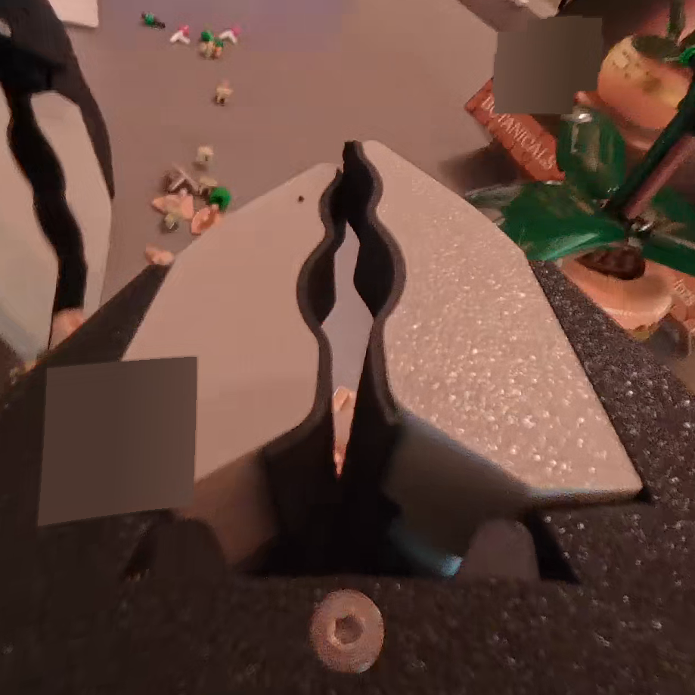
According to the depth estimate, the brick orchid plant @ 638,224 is 9 inches from the camera.
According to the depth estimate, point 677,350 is 14 inches from the camera.
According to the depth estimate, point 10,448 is 3 inches from the camera.
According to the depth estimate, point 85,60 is 13 inches from the camera.
